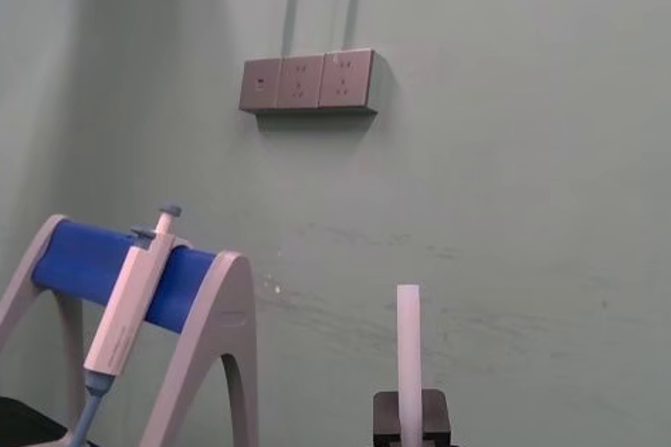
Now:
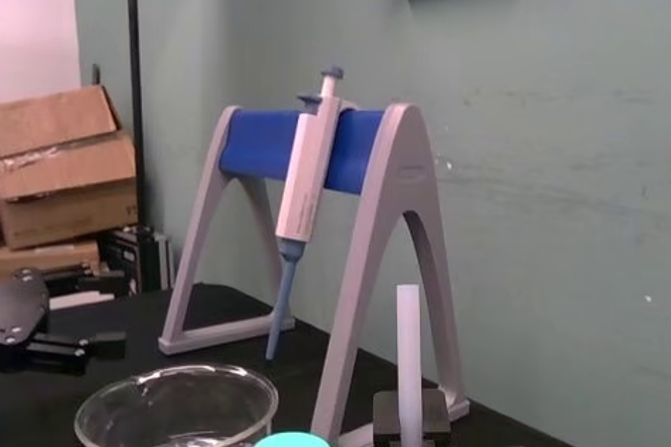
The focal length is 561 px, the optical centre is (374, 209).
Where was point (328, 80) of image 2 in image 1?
[165, 217]
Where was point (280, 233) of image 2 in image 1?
[88, 365]
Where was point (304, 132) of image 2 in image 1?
[131, 266]
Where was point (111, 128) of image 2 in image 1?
out of view
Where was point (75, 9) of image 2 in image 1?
out of view
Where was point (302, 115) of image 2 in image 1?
[133, 248]
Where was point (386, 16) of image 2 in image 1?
[235, 139]
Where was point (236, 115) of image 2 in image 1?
[61, 226]
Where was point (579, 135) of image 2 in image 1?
[396, 279]
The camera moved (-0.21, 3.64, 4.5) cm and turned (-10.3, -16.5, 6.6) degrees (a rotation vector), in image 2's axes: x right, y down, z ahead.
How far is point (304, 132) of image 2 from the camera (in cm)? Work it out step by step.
Same point in image 1: (131, 266)
Lens distortion: small
With the camera's turn undone = (131, 266) rotated by (10.3, 16.5, -6.6) degrees = (308, 180)
Parallax in y = 180 - 132 = 48 px
Pixels from centre = 180 - 209 = -29 px
Depth = (focal length * move down - pixels from centre * move ahead) / parallax = (561 * 3.64 - (-29) * 4.5) / 48 = (2042.04 - (-130.5)) / 48 = 2172.54 / 48 = 45.3 cm
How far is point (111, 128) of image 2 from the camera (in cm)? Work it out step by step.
Same point in image 1: out of view, so can't triangulate
Depth by eye ≈ 176.1 cm
